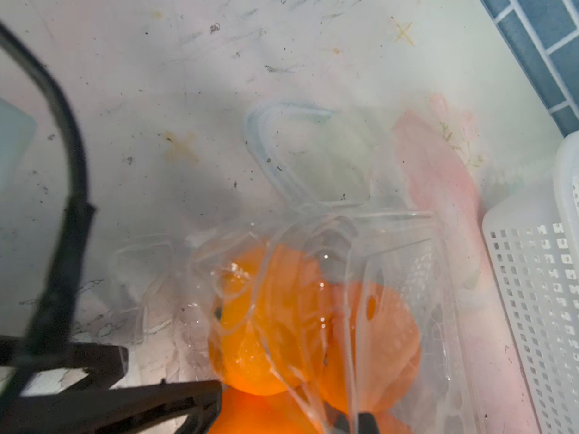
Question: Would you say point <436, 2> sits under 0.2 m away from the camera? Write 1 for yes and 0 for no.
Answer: 0

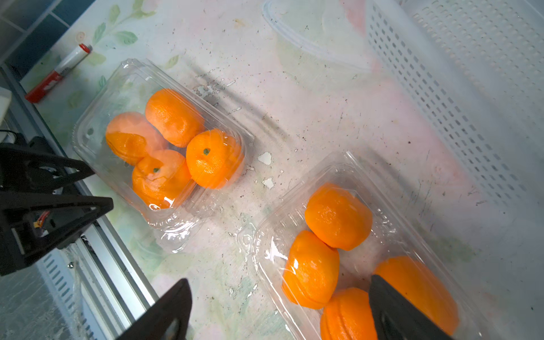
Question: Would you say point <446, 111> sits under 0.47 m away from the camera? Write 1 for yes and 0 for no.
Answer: 1

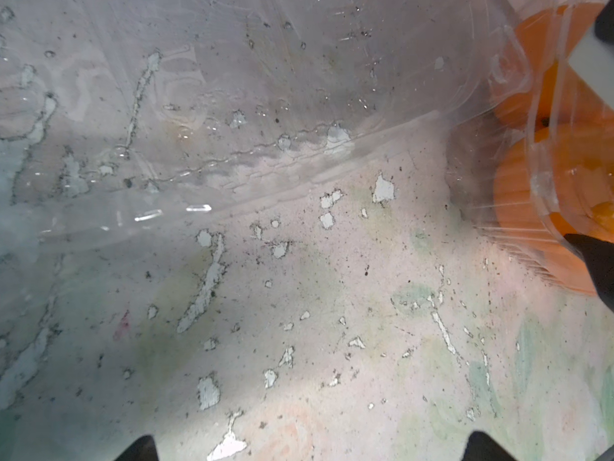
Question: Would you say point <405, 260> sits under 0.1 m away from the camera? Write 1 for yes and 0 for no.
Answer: 0

